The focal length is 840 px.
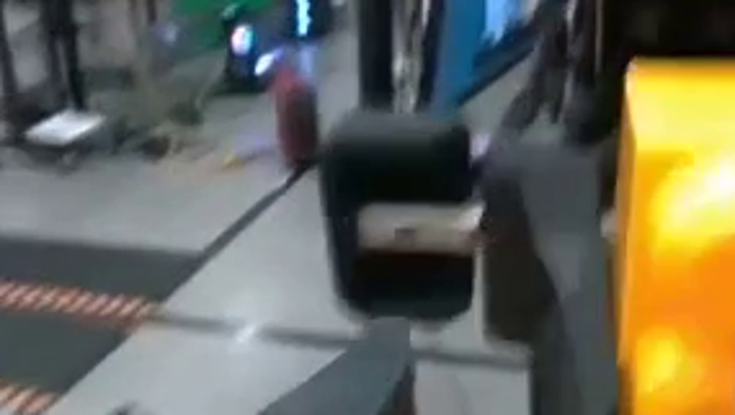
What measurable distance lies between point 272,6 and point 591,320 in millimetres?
5249

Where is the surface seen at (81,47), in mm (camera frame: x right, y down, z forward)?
(-1507, -846, 4598)

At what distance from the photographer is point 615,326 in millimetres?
171

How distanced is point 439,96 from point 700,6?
0.783m

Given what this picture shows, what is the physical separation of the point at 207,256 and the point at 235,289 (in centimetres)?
29.7

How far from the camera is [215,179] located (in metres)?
3.890

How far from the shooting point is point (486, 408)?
7.412 feet

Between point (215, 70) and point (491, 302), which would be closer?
point (491, 302)

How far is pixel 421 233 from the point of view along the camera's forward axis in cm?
23.2

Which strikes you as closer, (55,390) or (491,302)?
(491,302)

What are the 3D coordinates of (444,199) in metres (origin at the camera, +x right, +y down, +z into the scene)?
(0.022, -0.002, 0.232)

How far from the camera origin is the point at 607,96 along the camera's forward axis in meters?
0.221

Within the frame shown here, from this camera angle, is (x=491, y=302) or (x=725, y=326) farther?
(x=491, y=302)

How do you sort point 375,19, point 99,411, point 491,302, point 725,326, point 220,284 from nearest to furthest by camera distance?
point 725,326 < point 491,302 < point 375,19 < point 99,411 < point 220,284

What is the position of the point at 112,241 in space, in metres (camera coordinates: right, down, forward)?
(-0.978, 0.132, 3.319)

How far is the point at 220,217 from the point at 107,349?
97.8 cm

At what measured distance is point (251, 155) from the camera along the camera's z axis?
13.662 feet

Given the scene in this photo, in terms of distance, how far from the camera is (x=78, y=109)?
14.509 ft

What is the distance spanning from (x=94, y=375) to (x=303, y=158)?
176.0 centimetres

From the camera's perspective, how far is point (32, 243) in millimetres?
3345

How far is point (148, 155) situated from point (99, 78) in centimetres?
77.1

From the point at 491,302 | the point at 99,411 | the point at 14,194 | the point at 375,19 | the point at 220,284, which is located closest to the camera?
the point at 491,302

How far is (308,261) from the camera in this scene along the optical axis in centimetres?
312.4
